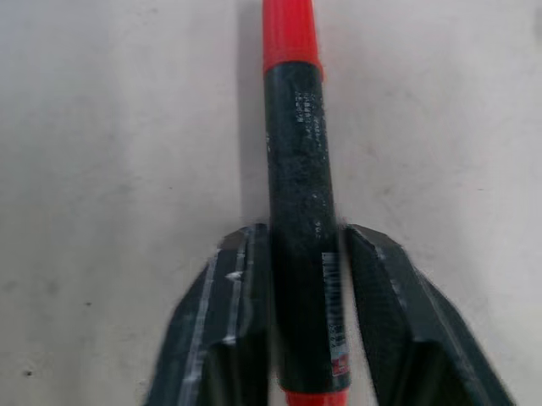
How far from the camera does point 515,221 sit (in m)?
0.105

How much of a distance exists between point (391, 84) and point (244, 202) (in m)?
0.064

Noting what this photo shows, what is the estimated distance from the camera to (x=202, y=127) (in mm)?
107

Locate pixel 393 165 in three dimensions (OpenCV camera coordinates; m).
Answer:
(0.041, -0.012, 0.108)

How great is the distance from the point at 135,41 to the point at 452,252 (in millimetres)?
125

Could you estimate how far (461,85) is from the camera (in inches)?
4.44

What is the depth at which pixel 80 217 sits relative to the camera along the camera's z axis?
10.1 centimetres

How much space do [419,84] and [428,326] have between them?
8.4 cm

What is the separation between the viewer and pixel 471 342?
2.40 inches

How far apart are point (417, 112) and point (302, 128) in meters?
0.046

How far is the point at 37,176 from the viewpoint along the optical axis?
103 mm

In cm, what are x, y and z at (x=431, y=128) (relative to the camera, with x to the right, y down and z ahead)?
(5.5, -2.5, 11.0)

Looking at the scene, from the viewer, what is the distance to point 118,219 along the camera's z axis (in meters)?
0.101

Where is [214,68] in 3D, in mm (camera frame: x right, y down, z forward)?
(-17, -45, 110)

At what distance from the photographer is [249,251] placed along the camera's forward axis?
3.10 inches

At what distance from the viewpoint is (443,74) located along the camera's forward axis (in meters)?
0.113

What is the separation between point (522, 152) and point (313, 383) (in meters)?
0.099

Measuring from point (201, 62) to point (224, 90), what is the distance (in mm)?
13
